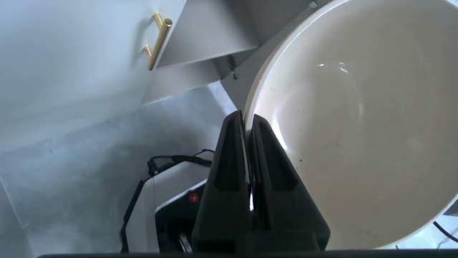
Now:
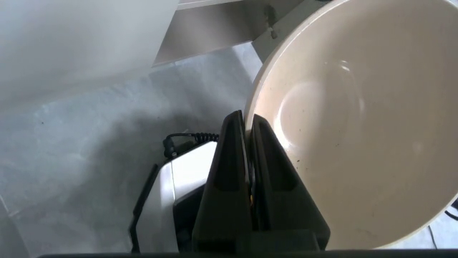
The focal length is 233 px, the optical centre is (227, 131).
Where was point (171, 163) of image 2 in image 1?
[153, 178]
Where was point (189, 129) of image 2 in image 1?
[169, 152]
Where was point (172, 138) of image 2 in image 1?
[155, 160]
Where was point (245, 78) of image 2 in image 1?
[218, 109]
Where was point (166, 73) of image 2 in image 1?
[151, 108]
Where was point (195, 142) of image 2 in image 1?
[173, 162]
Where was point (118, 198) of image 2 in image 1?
[110, 212]
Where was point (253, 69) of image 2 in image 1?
[224, 101]
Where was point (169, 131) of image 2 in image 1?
[153, 155]
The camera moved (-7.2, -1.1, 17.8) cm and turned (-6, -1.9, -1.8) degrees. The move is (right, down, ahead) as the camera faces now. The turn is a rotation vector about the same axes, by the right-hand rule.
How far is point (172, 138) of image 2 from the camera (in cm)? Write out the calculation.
Same point in image 1: (155, 160)
Lens distortion: small
Without the rotation = (155, 160) rotated by (6, 1.9, 1.8) degrees = (163, 133)
Disparity in x = 163 - 172 = -9 px, too small to triangulate
Depth by eye ≈ 58.2 cm
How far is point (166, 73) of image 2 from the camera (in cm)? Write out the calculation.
Same point in image 1: (151, 108)
Lens distortion: small
Without the rotation = (151, 108) rotated by (6, 1.9, 1.8) degrees = (159, 81)
Disparity in y = 81 - 73 = 8 px, too small to triangulate
Depth by eye ≈ 77.2 cm
